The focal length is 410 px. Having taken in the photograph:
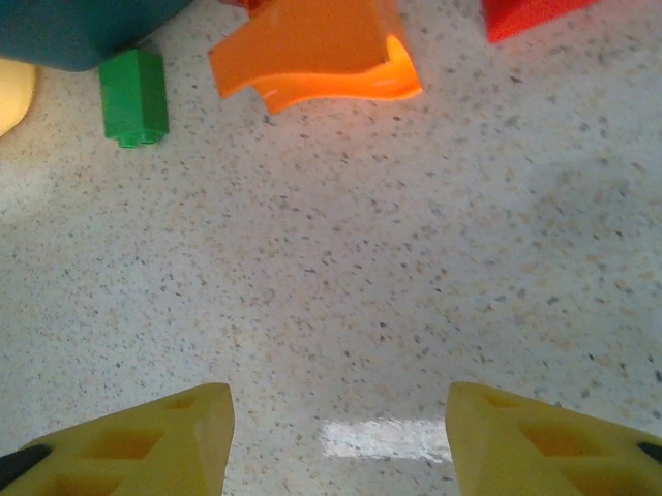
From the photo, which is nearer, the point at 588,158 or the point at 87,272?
the point at 588,158

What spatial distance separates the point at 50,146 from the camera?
264 mm

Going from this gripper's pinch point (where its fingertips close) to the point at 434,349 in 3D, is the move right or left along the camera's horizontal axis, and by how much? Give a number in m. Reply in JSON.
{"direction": "right", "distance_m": 0.036}

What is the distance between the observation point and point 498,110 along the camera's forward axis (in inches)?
5.13

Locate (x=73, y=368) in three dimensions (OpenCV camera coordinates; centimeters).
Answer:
(-17.8, 8.0, 27.6)

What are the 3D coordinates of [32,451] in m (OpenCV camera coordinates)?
(-0.047, 0.031, 0.062)

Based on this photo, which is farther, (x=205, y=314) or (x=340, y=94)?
(x=205, y=314)

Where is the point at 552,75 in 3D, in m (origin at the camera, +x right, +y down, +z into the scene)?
(0.067, -0.054, 0.122)

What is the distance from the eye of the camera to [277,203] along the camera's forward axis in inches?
6.97

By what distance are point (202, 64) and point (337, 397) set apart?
165 mm

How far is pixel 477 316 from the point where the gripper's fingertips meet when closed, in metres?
0.069

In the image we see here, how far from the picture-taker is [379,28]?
0.379 feet

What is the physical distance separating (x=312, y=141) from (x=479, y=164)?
0.067m

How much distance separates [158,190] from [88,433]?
169mm

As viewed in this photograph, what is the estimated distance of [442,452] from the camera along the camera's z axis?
0.151 metres

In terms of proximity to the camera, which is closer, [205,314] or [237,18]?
[237,18]

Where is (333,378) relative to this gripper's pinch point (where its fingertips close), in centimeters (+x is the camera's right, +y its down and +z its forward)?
(-0.1, 1.9, 7.9)

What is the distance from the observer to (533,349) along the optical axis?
132mm

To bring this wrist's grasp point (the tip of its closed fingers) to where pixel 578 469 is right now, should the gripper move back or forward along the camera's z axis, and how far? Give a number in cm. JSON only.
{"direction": "back", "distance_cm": 3.6}

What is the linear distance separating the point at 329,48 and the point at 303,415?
0.489 ft

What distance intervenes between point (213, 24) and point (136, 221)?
0.112m

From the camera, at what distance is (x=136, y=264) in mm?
230

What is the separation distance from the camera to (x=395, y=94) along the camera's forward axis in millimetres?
145

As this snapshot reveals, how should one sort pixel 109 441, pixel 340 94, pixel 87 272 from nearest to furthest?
pixel 109 441, pixel 340 94, pixel 87 272

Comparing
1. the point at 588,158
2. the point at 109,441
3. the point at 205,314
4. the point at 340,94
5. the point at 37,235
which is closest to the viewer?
the point at 109,441

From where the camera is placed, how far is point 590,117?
0.118 m

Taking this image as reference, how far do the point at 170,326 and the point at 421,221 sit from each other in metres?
0.151
